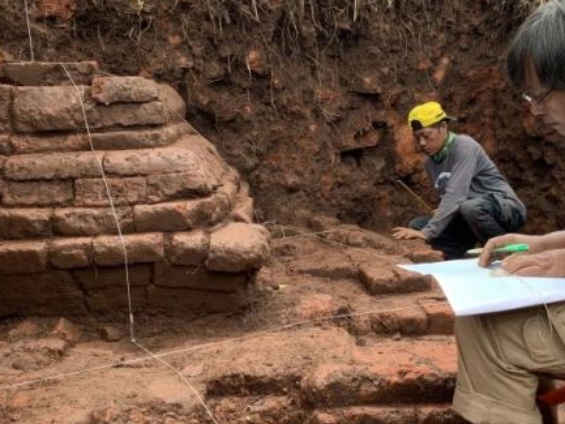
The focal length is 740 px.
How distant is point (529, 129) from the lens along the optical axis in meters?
5.80

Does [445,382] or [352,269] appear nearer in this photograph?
[445,382]

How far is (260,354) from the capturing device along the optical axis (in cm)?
296

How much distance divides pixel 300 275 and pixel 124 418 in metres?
1.61

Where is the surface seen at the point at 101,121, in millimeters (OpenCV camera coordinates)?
(-826, -411, 3445)

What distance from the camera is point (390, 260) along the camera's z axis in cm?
417

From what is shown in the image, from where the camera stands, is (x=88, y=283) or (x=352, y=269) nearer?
(x=88, y=283)

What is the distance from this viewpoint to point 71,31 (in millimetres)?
4305

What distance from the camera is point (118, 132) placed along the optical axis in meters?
3.44

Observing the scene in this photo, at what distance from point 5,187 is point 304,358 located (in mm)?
1484

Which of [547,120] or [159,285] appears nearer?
[547,120]

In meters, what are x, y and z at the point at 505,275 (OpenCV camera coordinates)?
(0.68, 0.19, 2.22)

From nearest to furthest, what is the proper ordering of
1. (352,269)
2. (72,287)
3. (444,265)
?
(444,265), (72,287), (352,269)

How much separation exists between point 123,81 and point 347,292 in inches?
58.8

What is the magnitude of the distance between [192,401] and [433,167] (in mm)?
3051

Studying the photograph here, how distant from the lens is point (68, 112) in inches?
134

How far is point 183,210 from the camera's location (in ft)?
10.6

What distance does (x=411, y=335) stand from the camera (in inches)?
131

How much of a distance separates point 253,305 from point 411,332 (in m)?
0.73

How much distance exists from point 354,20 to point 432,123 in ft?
3.01

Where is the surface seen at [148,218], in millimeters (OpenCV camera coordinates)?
(-572, 28, 3205)

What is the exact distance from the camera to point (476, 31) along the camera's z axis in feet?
18.6

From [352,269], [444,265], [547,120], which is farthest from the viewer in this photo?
[352,269]
